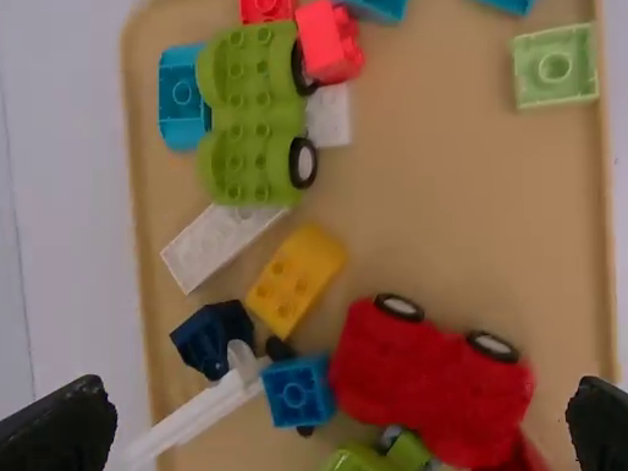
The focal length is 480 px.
> Edge to edge, how wide is the yellow block seen at (x=297, y=279)? Report lengths in mm. Number only.
34
> camera to the green wheeled block seen at (x=249, y=116) distance pls
Report lengths in mm. Number only.
252
> What's the depth of the white block seen at (x=221, y=245) in this frame? Report lengths in mm. Number only.
278
> Depth to the yellow block seen at (x=297, y=279), please. Report lengths in mm. Number only.
254
> What's the distance from my viewpoint to the red wheeled block seen at (x=429, y=379)? Report lengths in mm. Number only.
227
